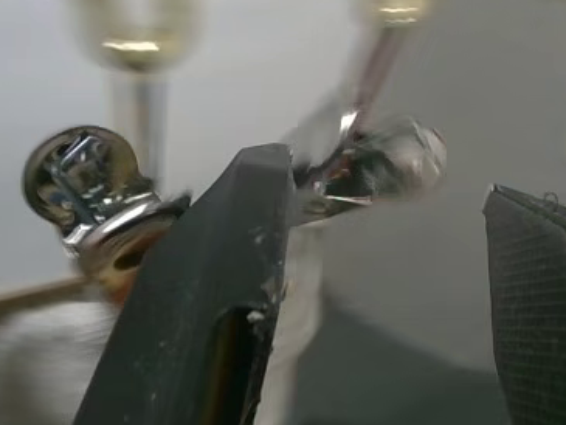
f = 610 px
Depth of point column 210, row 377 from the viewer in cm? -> 6 cm
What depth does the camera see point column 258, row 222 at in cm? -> 8 cm
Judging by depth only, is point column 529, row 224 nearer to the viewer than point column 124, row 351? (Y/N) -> N
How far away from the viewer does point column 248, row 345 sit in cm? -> 7 cm
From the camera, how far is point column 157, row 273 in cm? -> 7 cm
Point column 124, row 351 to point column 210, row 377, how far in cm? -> 1 cm
